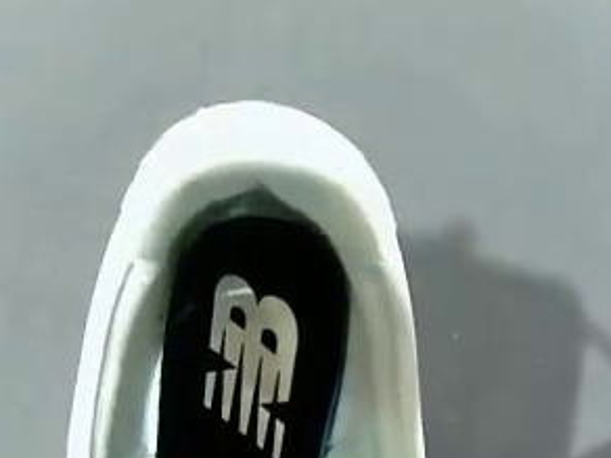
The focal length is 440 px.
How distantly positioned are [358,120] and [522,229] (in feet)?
0.310

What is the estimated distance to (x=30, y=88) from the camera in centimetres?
18.4

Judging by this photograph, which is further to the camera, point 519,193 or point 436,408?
point 519,193

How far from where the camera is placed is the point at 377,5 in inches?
8.41

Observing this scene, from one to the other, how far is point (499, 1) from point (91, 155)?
244mm

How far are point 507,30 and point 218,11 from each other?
0.527ft

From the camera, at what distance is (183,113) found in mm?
190

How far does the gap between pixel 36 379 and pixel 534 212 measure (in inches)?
9.87

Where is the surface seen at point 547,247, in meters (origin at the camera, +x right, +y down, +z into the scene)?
(0.123, 0.004, 0.203)

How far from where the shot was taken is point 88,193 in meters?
0.179

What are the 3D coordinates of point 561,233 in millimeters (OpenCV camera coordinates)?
(134, -4, 205)

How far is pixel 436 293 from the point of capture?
0.190m

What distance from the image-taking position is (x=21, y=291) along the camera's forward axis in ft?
0.550

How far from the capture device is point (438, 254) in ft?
0.635

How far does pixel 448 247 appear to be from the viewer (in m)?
0.195

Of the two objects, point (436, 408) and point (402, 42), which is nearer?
point (436, 408)

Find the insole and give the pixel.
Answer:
[247,369]
